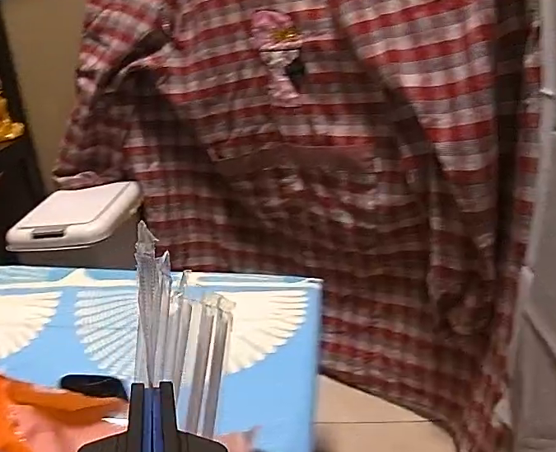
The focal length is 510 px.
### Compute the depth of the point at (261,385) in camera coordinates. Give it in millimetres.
Maybe 446mm.

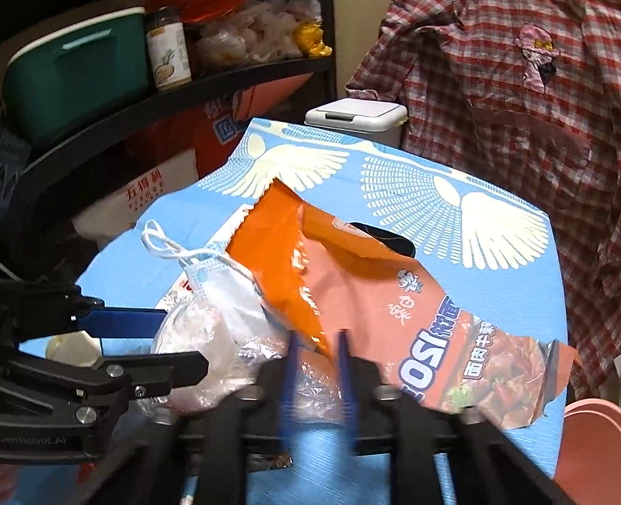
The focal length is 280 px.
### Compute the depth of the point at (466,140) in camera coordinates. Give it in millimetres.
Maybe 599mm.

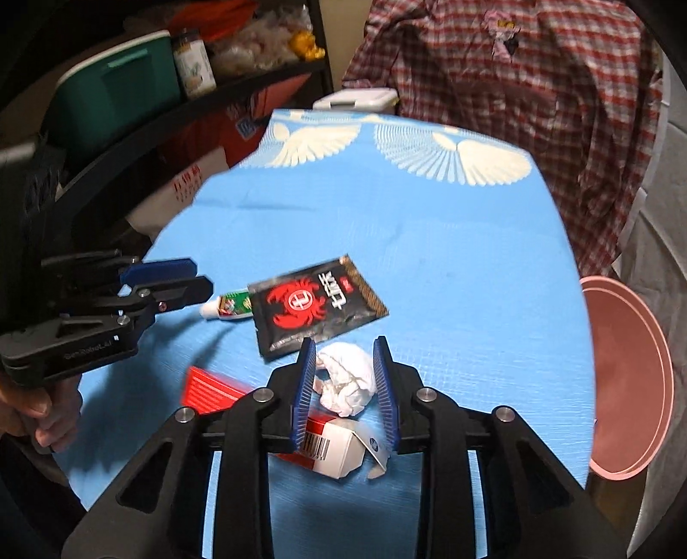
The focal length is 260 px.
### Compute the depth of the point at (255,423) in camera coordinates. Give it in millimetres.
Maybe 65mm.

